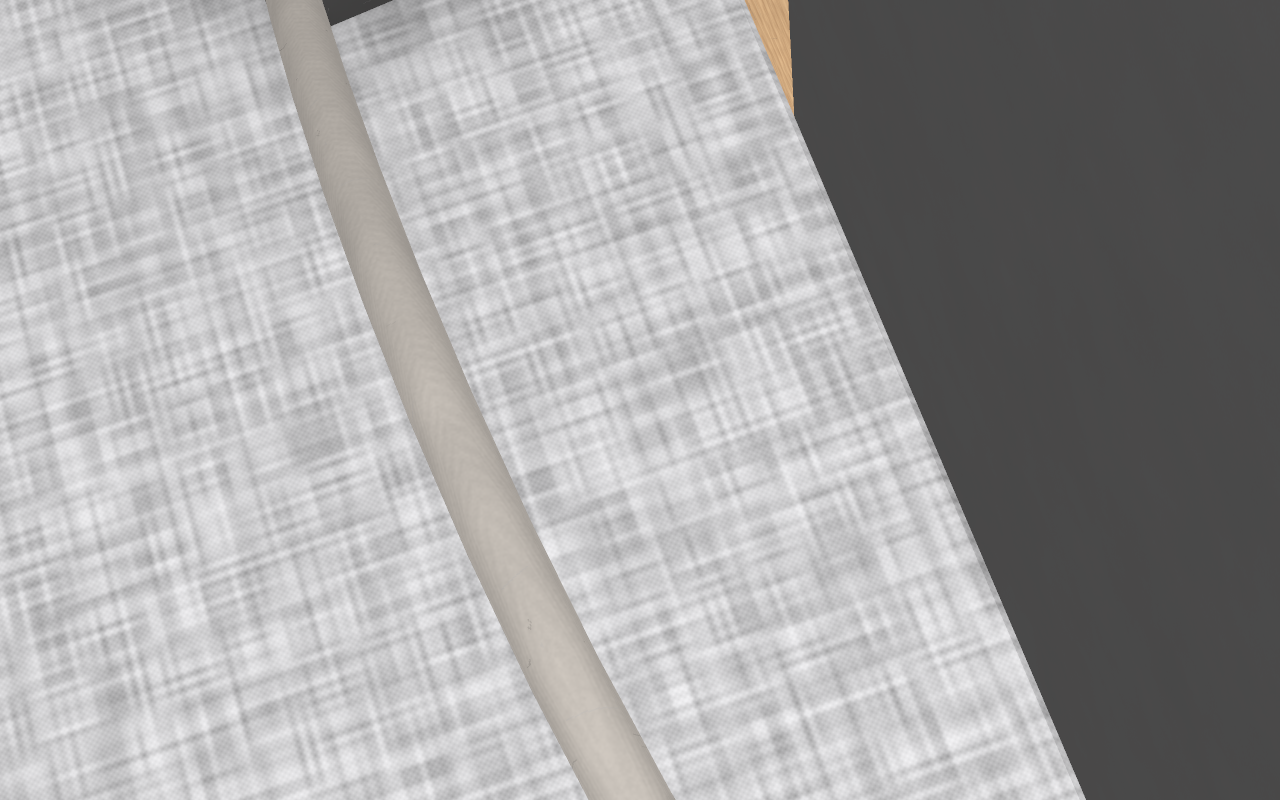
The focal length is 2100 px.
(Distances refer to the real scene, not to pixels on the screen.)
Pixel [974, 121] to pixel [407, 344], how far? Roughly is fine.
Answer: Roughly 45 centimetres.
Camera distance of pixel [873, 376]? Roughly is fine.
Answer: Roughly 63 centimetres.
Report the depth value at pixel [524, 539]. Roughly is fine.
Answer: Roughly 35 centimetres.
